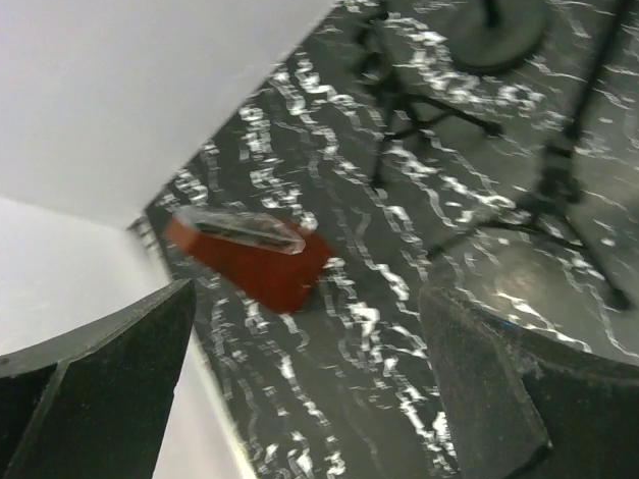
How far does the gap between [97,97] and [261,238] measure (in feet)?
1.096

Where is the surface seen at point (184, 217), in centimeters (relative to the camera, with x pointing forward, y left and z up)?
(37.7, 12.8, 2.1)

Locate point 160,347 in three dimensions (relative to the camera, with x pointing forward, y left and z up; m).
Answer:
(0.117, 0.047, -0.032)

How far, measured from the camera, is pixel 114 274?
63.5cm

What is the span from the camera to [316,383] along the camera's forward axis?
0.485 metres

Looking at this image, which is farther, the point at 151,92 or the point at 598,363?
the point at 151,92

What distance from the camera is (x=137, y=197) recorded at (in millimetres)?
702

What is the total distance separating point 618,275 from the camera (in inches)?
14.62

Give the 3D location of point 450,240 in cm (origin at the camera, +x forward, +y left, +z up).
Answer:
(45.2, -14.8, -0.1)

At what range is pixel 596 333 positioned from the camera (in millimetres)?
368

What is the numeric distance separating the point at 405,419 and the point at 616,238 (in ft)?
0.902

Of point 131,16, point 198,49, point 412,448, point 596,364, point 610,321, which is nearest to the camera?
point 596,364

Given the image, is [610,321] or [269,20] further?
[269,20]

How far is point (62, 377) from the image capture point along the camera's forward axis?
7.0 cm

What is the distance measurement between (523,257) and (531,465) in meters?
0.376

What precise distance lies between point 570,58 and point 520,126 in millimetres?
88

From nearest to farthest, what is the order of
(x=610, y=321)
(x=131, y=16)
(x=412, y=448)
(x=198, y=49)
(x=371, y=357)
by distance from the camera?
1. (x=610, y=321)
2. (x=412, y=448)
3. (x=371, y=357)
4. (x=131, y=16)
5. (x=198, y=49)

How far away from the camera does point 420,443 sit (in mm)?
415

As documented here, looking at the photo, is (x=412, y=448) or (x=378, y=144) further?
(x=378, y=144)

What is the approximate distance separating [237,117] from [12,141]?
319 millimetres

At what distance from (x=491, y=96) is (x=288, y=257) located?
30.2 centimetres

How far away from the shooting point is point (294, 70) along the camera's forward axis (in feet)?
2.064

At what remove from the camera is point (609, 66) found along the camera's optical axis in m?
0.417
